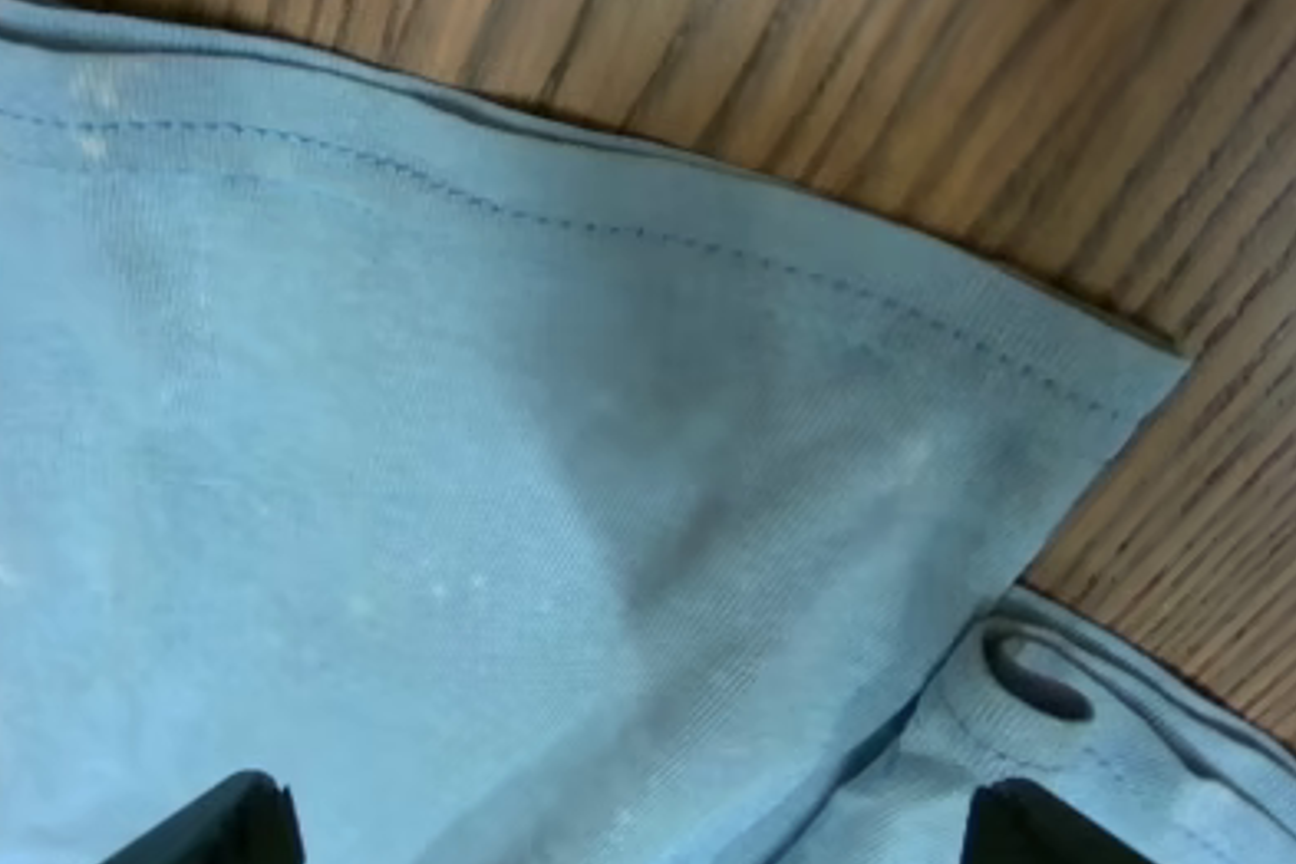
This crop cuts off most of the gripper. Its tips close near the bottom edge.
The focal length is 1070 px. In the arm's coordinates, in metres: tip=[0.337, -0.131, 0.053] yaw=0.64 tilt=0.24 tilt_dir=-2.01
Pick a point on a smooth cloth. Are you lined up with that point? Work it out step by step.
Smooth cloth: at (529, 460)
Spot straight below the gripper: (722, 480)
Gap right in the picture ≈ -0.028 m
Gap up in the picture ≈ 0.000 m
Picture right, in the arm's axes = (cos(yaw), sin(yaw)) = (cos(0.64), sin(0.64)) = (0.802, 0.597)
Picture up, in the arm's axes = (-sin(yaw), cos(yaw)) = (-0.597, 0.802)
Move = gap right · picture right + gap up · picture up = -0.028 · (0.802, 0.597) + 0.000 · (-0.597, 0.802) = (-0.022, -0.017) m
Target = tip + move = (0.337, -0.131) + (-0.022, -0.017) = (0.315, -0.148) m
Length of the move = √((-0.022)² + (-0.017)²) = 0.028 m
Lined up (within 0.02 m)? 0.028 ≥ 0.02, so no
